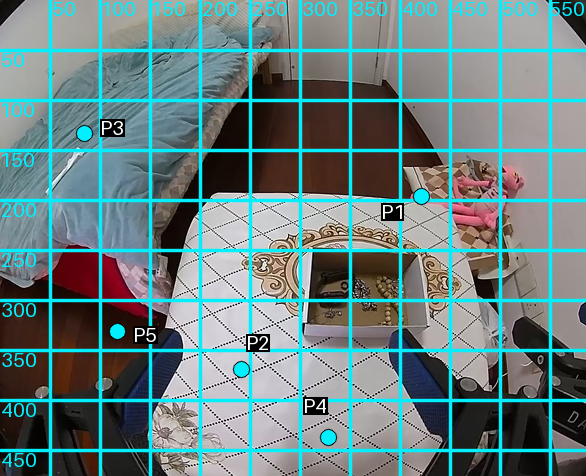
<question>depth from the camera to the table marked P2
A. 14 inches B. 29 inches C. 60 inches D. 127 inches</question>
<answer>A</answer>
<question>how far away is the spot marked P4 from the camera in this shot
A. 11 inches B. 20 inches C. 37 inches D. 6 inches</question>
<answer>A</answer>
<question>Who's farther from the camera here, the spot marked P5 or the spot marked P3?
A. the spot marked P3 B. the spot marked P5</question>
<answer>B</answer>
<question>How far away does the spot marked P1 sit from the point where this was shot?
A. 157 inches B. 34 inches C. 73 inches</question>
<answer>B</answer>
